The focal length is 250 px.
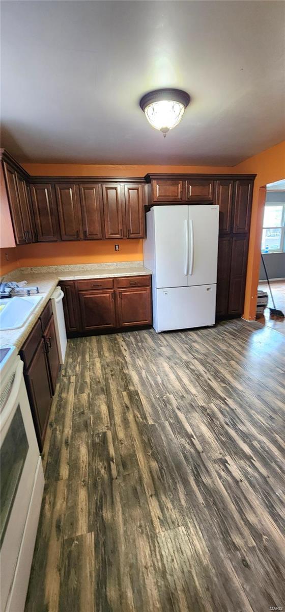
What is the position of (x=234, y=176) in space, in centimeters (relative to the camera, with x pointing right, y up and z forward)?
(131, 184, 354)

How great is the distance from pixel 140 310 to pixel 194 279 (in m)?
0.91

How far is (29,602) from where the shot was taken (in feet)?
3.28

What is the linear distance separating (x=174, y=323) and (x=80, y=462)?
2.31m

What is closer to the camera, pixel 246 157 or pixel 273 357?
pixel 273 357

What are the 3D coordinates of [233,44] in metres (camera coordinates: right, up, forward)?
(0.53, 1.52, 1.45)

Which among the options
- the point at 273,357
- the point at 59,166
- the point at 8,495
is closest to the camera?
the point at 8,495

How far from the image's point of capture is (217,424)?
1.91 metres

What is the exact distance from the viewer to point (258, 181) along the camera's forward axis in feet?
11.6

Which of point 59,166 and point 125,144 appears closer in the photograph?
point 125,144

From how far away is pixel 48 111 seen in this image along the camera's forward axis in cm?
210

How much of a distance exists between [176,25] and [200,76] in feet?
1.65

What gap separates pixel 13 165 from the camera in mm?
2484

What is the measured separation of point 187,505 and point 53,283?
237 cm

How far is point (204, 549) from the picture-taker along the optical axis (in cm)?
116

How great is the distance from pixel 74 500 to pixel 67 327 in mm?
2373

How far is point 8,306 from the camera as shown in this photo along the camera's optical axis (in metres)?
2.03

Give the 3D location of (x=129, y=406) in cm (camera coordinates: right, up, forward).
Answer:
(-11, -86, 215)

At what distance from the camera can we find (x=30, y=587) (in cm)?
104

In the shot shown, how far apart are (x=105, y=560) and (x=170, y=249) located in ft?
9.74

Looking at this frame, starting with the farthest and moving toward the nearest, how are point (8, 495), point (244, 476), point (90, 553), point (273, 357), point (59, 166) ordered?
1. point (59, 166)
2. point (273, 357)
3. point (244, 476)
4. point (90, 553)
5. point (8, 495)

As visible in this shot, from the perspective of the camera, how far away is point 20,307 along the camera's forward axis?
209cm
